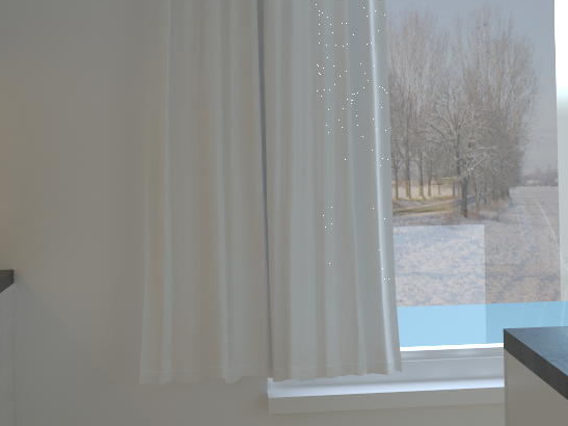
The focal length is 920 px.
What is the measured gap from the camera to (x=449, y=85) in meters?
2.98

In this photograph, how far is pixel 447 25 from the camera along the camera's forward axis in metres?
2.96

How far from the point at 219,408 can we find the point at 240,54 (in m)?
1.09

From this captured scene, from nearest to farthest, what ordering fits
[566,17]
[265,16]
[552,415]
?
[552,415]
[265,16]
[566,17]

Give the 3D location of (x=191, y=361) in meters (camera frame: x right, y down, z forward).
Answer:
(-0.27, 0.43, 2.82)

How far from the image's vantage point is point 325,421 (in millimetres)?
2955

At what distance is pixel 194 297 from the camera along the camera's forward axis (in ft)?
9.23

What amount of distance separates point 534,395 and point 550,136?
1.47 metres

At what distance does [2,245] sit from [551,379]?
5.90ft

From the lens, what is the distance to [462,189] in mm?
3010

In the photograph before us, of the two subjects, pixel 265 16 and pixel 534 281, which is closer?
pixel 265 16

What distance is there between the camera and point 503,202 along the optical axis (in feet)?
9.91

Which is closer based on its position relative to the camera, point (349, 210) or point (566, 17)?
point (349, 210)

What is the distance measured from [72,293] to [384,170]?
3.36 feet

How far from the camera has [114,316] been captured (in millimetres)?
2883

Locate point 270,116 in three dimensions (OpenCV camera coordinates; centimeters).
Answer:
(-4, -29, 275)

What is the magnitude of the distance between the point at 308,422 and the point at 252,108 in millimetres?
992

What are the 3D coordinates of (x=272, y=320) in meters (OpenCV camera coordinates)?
(-0.03, 0.32, 2.79)

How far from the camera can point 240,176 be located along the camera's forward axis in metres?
2.80

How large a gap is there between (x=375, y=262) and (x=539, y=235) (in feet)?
2.01

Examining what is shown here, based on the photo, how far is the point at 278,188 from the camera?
9.08ft

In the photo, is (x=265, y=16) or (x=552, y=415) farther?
(x=265, y=16)

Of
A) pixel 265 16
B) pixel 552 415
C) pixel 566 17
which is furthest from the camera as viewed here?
pixel 566 17
